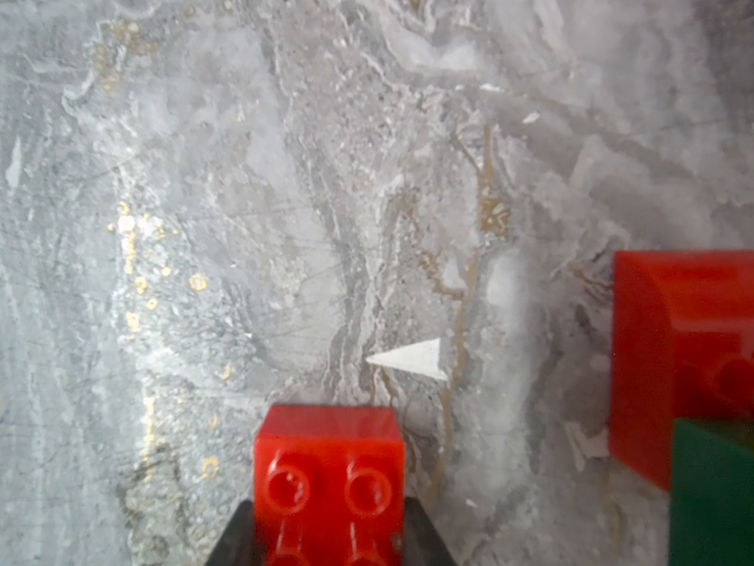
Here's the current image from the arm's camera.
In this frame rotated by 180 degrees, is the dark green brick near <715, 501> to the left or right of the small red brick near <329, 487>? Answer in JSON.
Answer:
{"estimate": "left"}
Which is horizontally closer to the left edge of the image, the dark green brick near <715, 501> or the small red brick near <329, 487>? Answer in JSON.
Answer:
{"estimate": "the small red brick"}
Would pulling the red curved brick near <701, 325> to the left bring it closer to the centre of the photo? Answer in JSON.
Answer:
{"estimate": "yes"}
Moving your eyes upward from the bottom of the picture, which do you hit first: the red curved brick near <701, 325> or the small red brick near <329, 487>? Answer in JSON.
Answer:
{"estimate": "the small red brick"}
